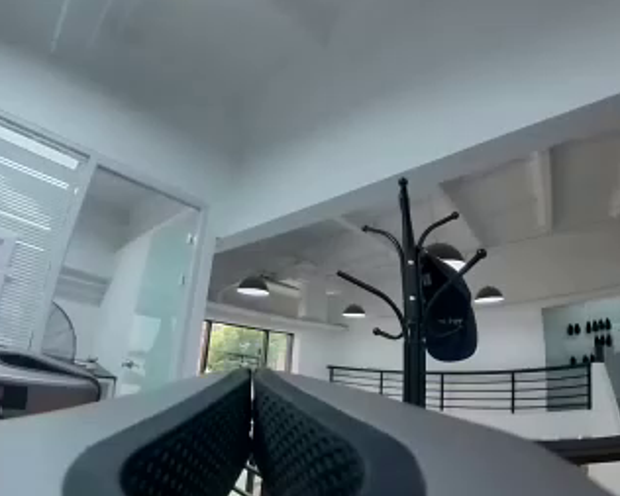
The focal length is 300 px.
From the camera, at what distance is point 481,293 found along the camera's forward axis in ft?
16.414

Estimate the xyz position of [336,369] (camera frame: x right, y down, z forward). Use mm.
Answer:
(739, 3145, 7497)

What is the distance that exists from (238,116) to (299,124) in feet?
3.160

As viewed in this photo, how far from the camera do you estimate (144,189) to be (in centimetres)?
189.5

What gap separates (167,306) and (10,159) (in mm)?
1447

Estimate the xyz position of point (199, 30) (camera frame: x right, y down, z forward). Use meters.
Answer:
(-0.829, -1.751, 1.909)

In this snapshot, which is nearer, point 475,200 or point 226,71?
point 226,71

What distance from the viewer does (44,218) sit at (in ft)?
4.254

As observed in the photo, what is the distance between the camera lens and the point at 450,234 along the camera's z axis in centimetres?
527.7

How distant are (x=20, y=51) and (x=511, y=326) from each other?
8094 mm

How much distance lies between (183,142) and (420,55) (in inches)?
71.59

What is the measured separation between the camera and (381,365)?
6.910m

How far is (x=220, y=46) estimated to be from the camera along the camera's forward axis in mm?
2076

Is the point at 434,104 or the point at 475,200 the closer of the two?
the point at 434,104

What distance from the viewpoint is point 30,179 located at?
1.248 metres

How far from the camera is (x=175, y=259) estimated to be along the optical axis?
2.086 meters

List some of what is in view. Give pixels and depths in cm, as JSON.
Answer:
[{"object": "bag", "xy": [448, 314], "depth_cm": 73.6}]

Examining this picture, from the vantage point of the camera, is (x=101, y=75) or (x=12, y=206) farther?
(x=101, y=75)
